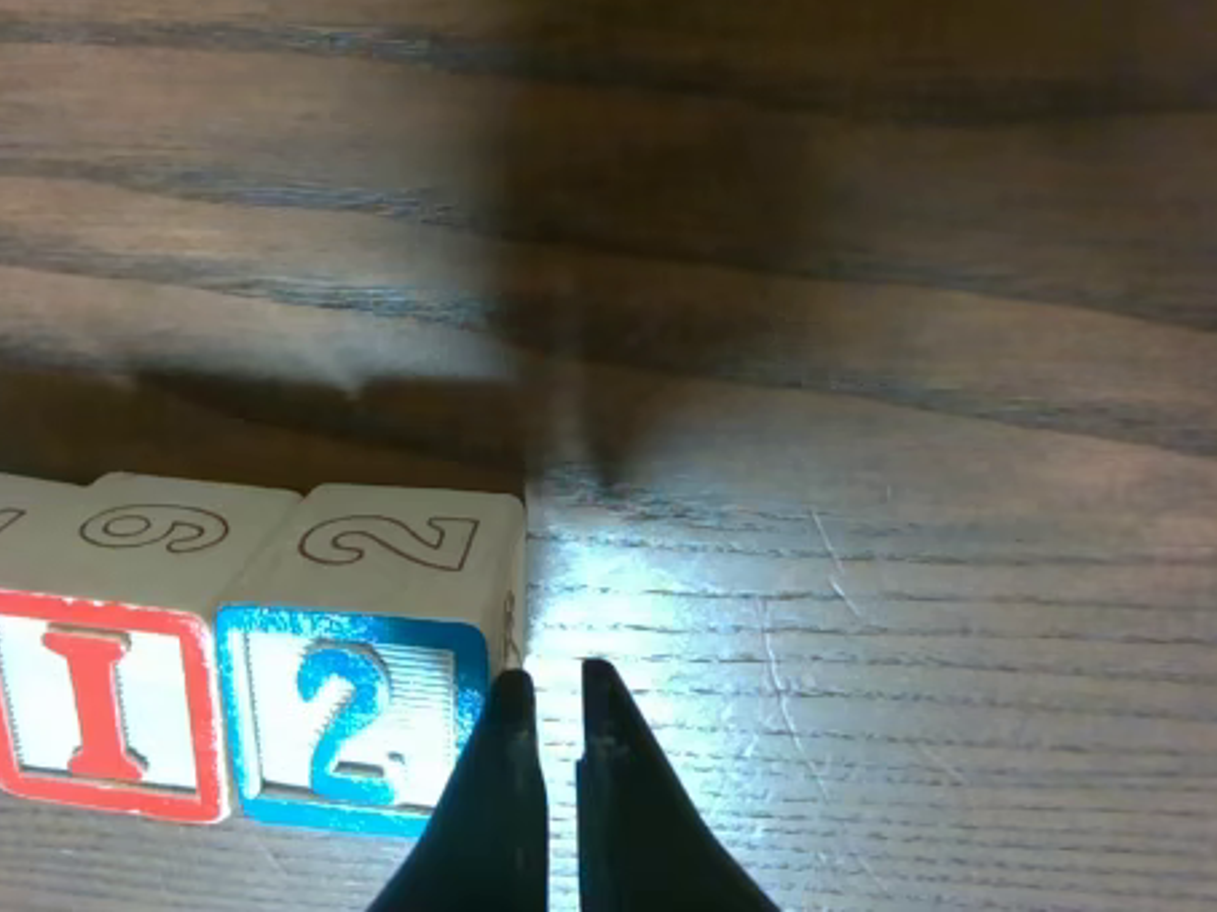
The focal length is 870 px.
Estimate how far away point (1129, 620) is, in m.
0.11
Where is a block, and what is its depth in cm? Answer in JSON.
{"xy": [368, 618], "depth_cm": 9.1}
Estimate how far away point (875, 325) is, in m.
0.10
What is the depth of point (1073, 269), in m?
0.10
